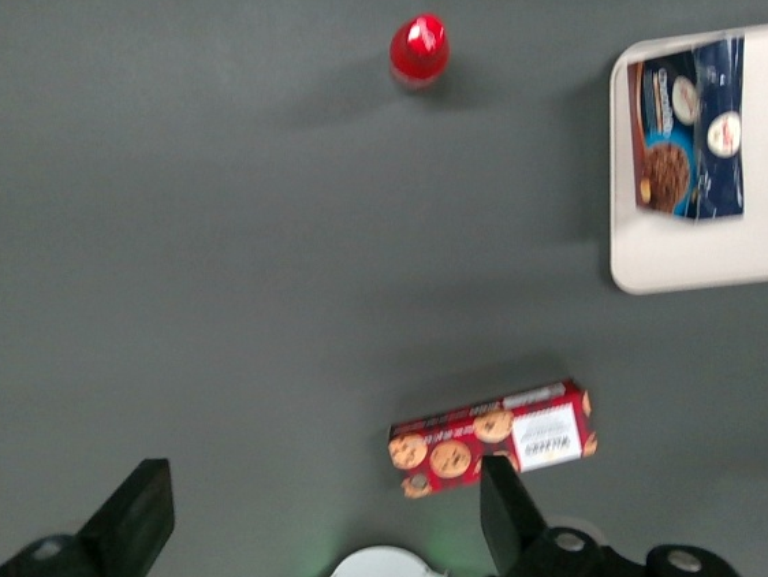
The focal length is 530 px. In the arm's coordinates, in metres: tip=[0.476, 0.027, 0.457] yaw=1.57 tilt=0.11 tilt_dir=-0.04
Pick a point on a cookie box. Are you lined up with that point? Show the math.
Cookie box: pixel (436, 438)
Spot straight below the gripper: (347, 235)
Offset right in the picture ~ 0.087 m
Offset up in the picture ~ -0.198 m
Picture right, in the arm's axes = (cos(yaw), sin(yaw)) = (cos(1.57), sin(1.57)) = (0.001, 1.000)
Picture up, in the arm's axes = (-sin(yaw), cos(yaw)) = (-1.000, 0.001)
Move = offset right * picture right + offset up * picture up = 0.087 * (0.001, 1.000) + (-0.198) * (-1.000, 0.001) = (0.198, 0.087) m
New position = tip + move = (0.476, 0.027) + (0.198, 0.087) = (0.674, 0.114) m
Distance to move = sqrt(0.198**2 + 0.087**2) = 0.216 m
Lined up (within 0.02 m)? 0.216 >= 0.02, so no
